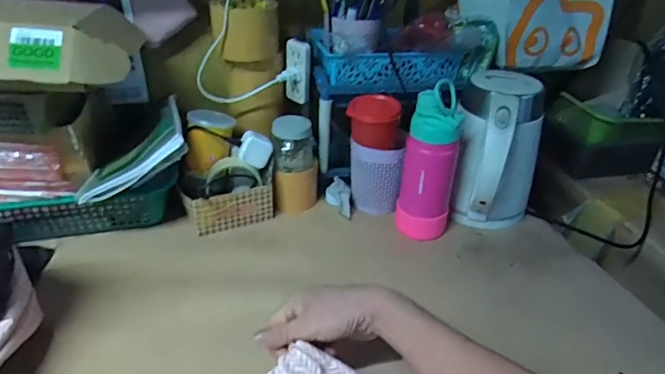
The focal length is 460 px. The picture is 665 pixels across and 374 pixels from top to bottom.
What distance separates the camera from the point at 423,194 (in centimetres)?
65.1

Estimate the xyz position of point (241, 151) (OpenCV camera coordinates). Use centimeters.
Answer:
(-13.4, -5.2, 67.4)

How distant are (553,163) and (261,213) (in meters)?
0.599

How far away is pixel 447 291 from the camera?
0.627 metres

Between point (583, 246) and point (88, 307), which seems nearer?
point (88, 307)

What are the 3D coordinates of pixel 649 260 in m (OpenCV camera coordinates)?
(0.526, 0.122, 0.764)

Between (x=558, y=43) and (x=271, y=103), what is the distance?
0.492 meters

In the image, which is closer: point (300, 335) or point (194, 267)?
point (300, 335)

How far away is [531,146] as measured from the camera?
67.2 cm

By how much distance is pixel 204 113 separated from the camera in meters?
0.711

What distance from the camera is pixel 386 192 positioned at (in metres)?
0.714

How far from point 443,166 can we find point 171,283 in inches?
16.25

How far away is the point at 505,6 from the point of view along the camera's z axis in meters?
0.722

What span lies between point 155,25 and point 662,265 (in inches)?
35.11

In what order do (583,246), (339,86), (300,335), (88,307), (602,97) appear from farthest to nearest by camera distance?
(602,97) > (583,246) > (339,86) > (88,307) > (300,335)

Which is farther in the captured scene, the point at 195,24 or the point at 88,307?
the point at 195,24

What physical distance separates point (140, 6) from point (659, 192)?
0.959 m

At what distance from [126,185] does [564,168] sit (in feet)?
2.572

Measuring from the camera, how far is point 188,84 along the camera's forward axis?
80.2 cm

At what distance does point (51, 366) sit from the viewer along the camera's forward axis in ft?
1.635

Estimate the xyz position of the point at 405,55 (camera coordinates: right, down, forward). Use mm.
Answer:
(114, -207, 727)

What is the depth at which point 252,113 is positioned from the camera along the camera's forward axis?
774 mm

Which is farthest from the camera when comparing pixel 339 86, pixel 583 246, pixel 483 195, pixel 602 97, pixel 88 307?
pixel 602 97
